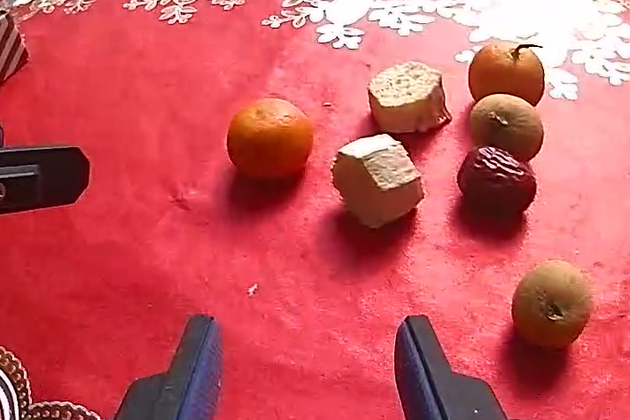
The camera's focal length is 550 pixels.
How much is the width of the beige round chunk at column 406, row 95? -> 1.2 inches
How far is the beige round chunk at column 406, row 95 from where the picture was taken? -> 8.2 inches
